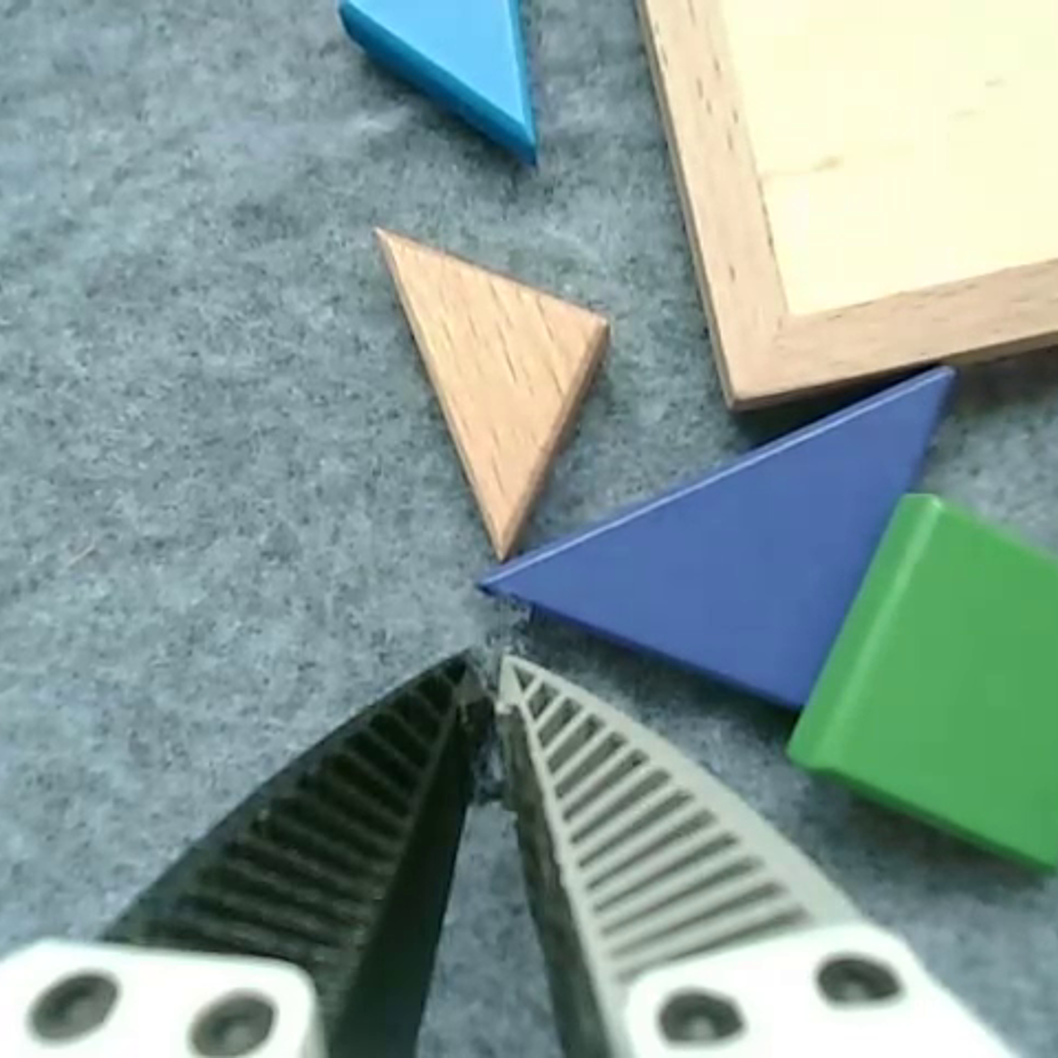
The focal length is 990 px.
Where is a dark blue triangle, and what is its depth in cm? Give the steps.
Pixel: (748, 563)
Endpoints: (714, 474), (811, 686)
Apparent span = √((811 - 714)² + (686 - 474)²) = 233 px
Real span ≈ 2.9 cm
Depth = focal length · real span / apparent span = 990 · 2.9 / 233 = 12.3 cm
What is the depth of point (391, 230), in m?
0.143
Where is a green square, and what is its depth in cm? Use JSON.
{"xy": [973, 673], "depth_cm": 11.8}
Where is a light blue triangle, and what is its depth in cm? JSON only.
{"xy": [450, 54], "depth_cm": 13.6}
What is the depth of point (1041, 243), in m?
0.130
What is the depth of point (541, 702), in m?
0.120
